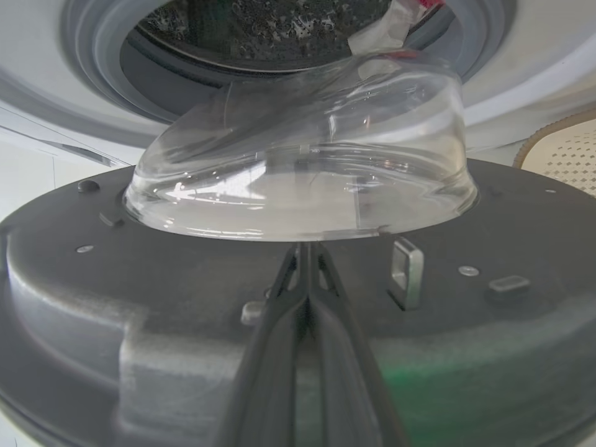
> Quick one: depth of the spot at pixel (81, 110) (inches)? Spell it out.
Eleven inches.
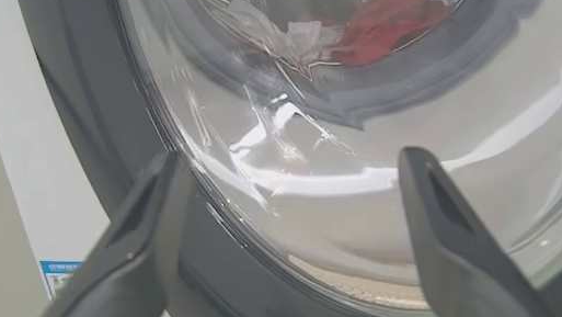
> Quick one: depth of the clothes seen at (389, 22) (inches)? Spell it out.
Seventeen inches.
